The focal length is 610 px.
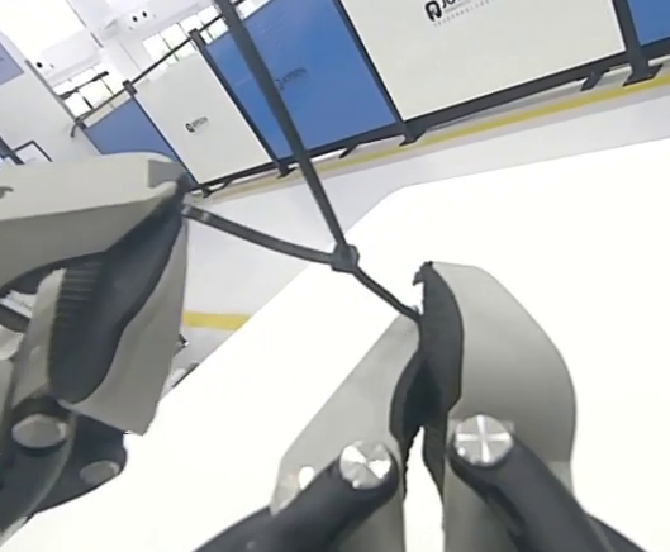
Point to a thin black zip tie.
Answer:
(213,0)

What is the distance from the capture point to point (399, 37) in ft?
9.412

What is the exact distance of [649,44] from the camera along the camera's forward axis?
7.123 feet

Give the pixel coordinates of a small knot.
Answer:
(342, 258)

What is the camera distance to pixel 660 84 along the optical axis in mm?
2022

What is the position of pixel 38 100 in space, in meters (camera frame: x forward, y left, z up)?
(5.464, 2.408, 1.453)

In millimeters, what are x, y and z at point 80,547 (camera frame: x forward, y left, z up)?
(439, 179, -202)

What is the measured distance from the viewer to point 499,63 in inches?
103.40

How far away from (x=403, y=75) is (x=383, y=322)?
2.768 meters

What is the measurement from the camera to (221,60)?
147.56 inches

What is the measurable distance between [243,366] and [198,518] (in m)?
0.168

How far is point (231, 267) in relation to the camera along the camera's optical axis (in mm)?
2992

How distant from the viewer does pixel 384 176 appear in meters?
2.843

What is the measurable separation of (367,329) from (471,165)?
206.8 cm

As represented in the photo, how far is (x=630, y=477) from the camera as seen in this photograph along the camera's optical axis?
0.231 m

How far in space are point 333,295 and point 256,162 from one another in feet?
12.343
